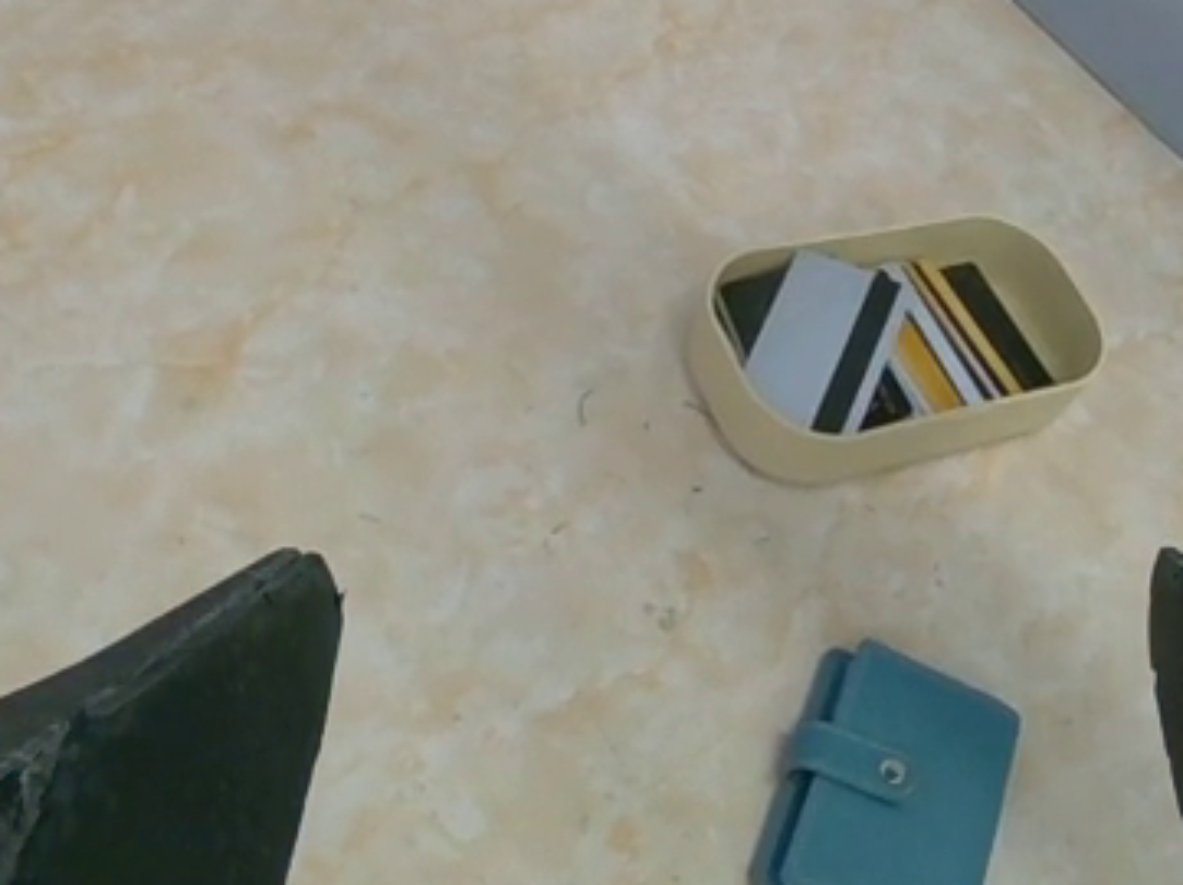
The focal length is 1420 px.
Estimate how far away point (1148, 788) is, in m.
0.568
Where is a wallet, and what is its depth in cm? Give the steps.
Pixel: (883, 821)
Endpoints: (784, 774), (994, 828)
Apparent span = sqrt((994 - 784)**2 + (828 - 774)**2) = 217 px
True span ~ 8.0 cm
Distance = focal length * true span / apparent span = 1420 * 8.0 / 217 = 52.4 cm
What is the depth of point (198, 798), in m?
0.111
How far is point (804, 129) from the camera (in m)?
0.737
